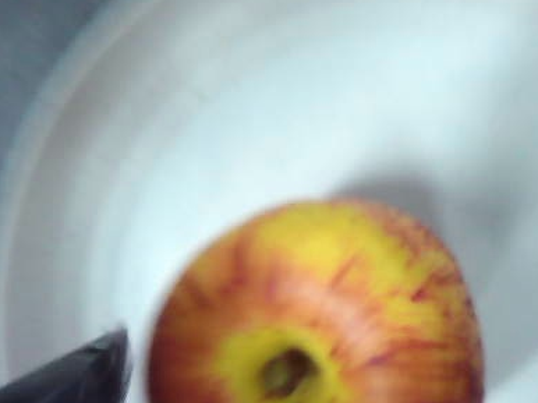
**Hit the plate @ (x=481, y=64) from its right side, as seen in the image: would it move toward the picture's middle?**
Yes.

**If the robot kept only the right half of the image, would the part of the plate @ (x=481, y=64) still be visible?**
Yes.

